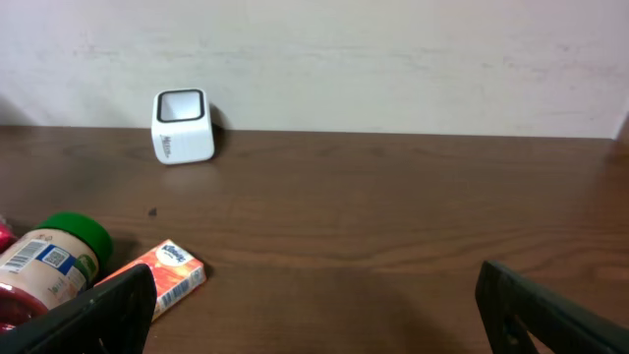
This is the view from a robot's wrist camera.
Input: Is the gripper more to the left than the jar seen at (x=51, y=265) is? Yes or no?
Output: No
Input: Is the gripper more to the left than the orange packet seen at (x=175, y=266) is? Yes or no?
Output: No
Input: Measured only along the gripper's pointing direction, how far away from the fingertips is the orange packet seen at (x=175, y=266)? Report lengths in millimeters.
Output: About 149 mm
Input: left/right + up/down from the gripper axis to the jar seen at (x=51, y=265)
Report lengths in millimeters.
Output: 198 mm to the left, 90 mm down
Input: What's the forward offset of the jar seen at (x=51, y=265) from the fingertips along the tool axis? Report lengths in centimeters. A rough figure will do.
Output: About 12 cm
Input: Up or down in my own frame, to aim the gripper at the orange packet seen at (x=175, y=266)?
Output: Down
